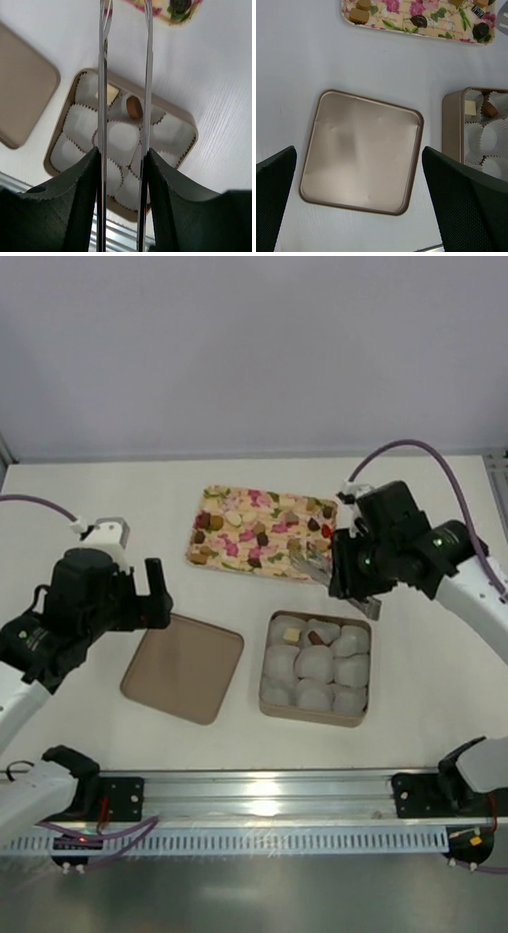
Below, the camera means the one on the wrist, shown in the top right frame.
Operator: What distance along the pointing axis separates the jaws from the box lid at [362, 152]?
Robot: Approximately 10.9 cm
